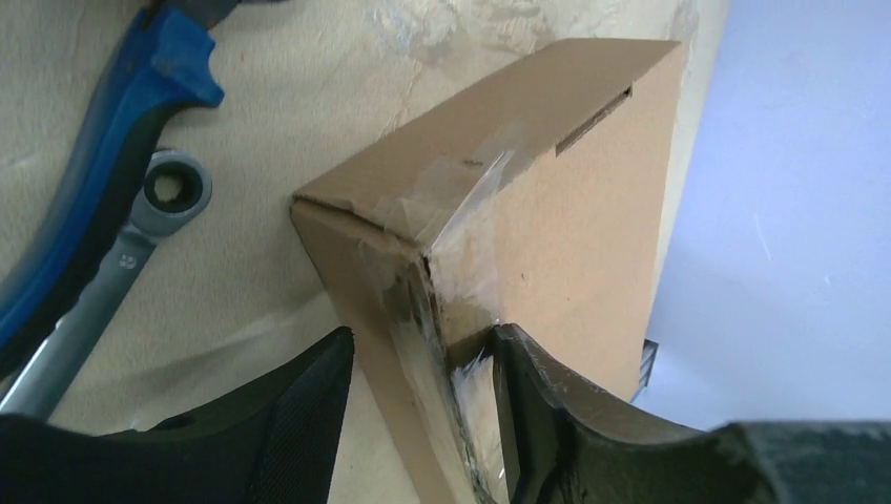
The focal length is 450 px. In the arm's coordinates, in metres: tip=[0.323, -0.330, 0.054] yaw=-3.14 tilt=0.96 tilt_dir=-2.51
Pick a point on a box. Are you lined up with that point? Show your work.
Box: at (480, 225)
Going straight down, the gripper lands at: (428, 329)
Gap right in the picture ~ -0.002 m
Gap up in the picture ~ 0.040 m
Picture right, in the arm's axes = (cos(yaw), sin(yaw)) = (cos(-3.14), sin(-3.14)) = (-1.000, -0.002)
Picture up, in the arm's axes = (-sin(yaw), cos(yaw)) = (0.002, -1.000)
Move = gap right * picture right + gap up * picture up = -0.002 * (-1.000, -0.002) + 0.040 * (0.002, -1.000) = (0.002, -0.040) m
Target = tip + move = (0.323, -0.330) + (0.002, -0.040) = (0.325, -0.370) m
Distance to move = sqrt(0.002**2 + (-0.040)**2) = 0.040 m
Lined up (within 0.02 m)? 0.040 >= 0.02, so no
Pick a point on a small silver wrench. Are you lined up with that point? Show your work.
Small silver wrench: at (159, 215)
Going straight down, the gripper lands at: (428, 329)
Gap right in the picture ~ -0.061 m
Gap up in the picture ~ 0.044 m
Picture right, in the arm's axes = (cos(yaw), sin(yaw)) = (cos(-3.14), sin(-3.14)) = (-1.000, -0.002)
Picture up, in the arm's axes = (-sin(yaw), cos(yaw)) = (0.002, -1.000)
Move = gap right * picture right + gap up * picture up = -0.061 * (-1.000, -0.002) + 0.044 * (0.002, -1.000) = (0.061, -0.044) m
Target = tip + move = (0.323, -0.330) + (0.061, -0.044) = (0.384, -0.374) m
Distance to move = sqrt(0.061**2 + (-0.044)**2) = 0.075 m
Lined up (within 0.02 m)? 0.075 >= 0.02, so no
